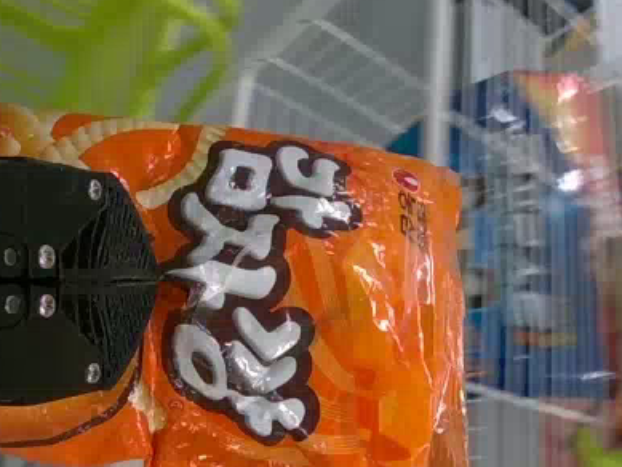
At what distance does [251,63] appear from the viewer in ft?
2.094

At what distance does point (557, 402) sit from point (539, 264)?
10.6 centimetres

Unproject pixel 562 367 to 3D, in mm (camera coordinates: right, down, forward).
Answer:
(189, 101, 455)

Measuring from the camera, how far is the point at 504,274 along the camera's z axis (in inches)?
18.71

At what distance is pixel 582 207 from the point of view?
489mm

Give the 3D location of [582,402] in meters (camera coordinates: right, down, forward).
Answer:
(0.204, 0.127, 0.450)

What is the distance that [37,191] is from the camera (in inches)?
5.46

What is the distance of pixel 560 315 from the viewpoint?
0.467 meters

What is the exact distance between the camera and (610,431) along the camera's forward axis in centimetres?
39.7

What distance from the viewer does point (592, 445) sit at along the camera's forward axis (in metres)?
0.364

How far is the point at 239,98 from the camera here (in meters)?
0.641

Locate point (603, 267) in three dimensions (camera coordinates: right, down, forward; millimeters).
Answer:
(231, 27, 479)

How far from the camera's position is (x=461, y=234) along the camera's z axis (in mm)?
506
